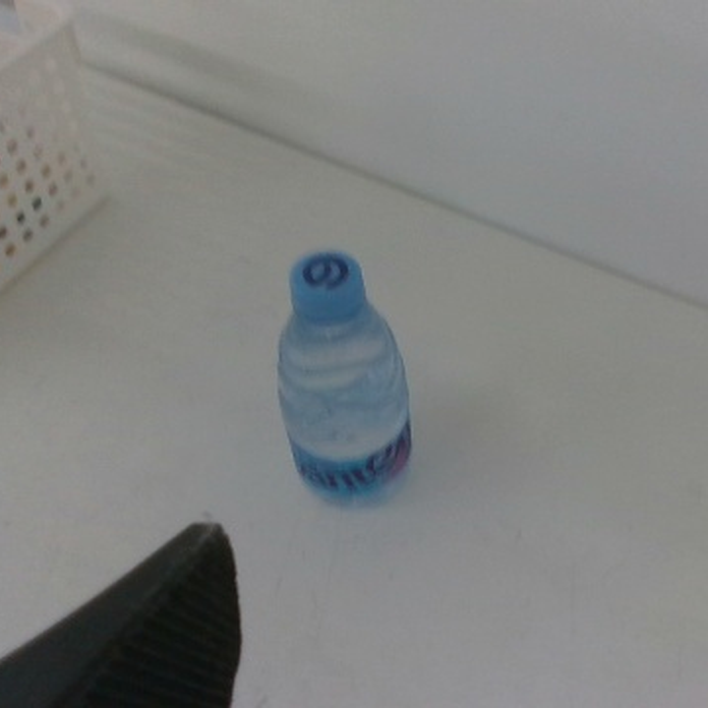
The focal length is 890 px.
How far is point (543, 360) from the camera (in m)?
0.565
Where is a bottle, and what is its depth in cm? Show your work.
Pixel: (343, 372)
Opposite edges: (280, 381), (404, 373)
Span in the image = sqrt((404 - 280)^2 + (381 - 373)^2) = 124 px
Real span ≈ 6.0 cm
Depth = focal length * real span / span in the image = 890 * 6.0 / 124 = 43.1 cm
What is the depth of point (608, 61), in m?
0.504
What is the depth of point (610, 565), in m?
0.478
